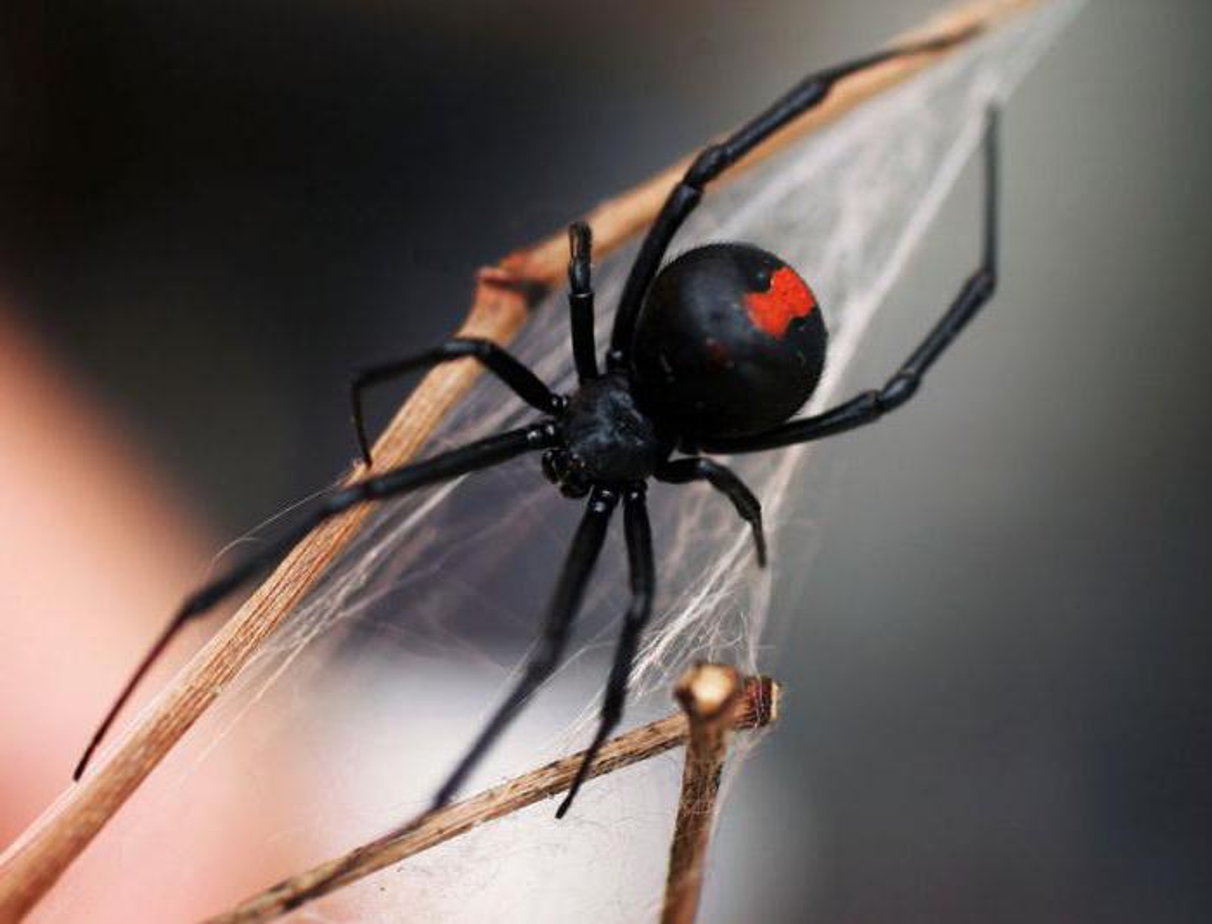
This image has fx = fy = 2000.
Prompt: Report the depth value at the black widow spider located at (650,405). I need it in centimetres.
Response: The black widow spider located at (650,405) lies at roughly 7.7 centimetres from the camera.

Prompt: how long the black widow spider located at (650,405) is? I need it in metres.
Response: End to end, the black widow spider located at (650,405) spans about 0.041 metres.

